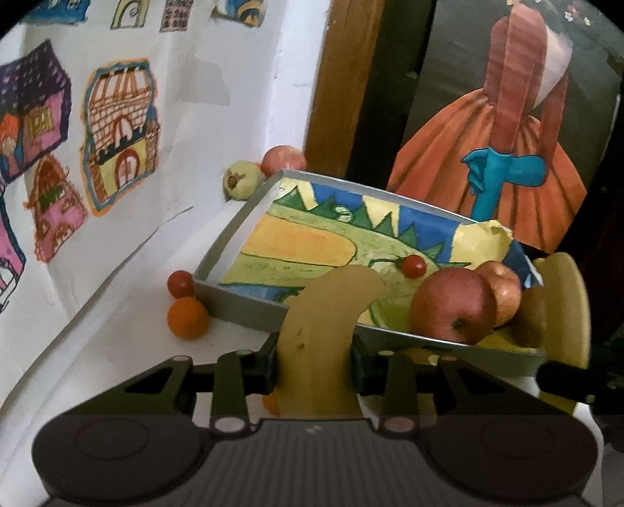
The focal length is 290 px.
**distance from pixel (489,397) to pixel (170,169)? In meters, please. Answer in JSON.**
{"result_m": 0.278}

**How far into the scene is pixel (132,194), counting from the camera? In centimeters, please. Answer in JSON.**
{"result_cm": 18.9}

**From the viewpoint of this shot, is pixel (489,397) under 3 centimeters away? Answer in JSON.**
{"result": false}

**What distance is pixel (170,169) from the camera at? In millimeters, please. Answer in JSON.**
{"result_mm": 231}

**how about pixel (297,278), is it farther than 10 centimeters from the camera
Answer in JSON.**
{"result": true}

